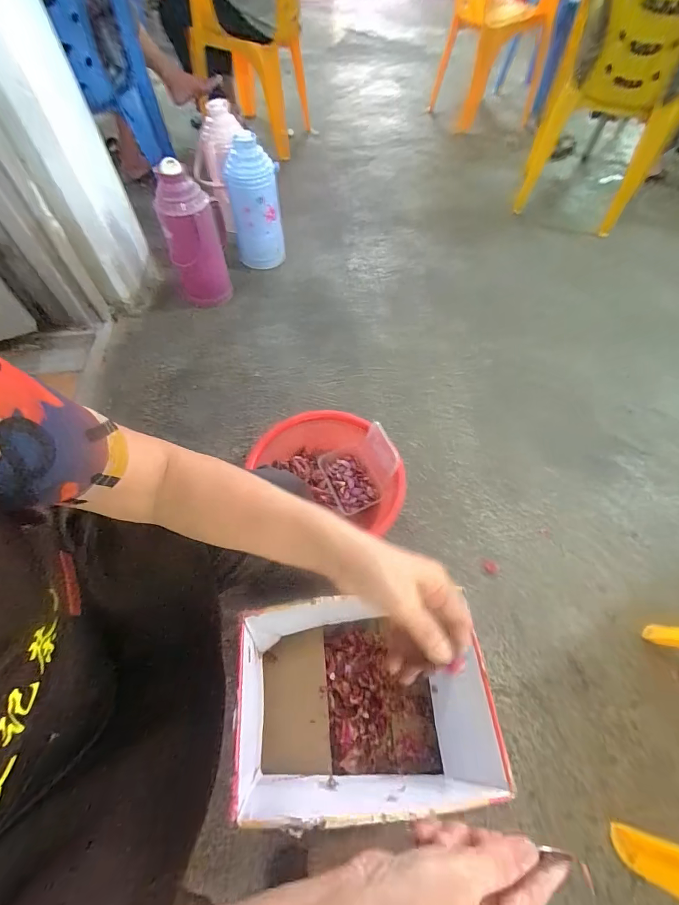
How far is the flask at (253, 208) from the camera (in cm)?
123.0
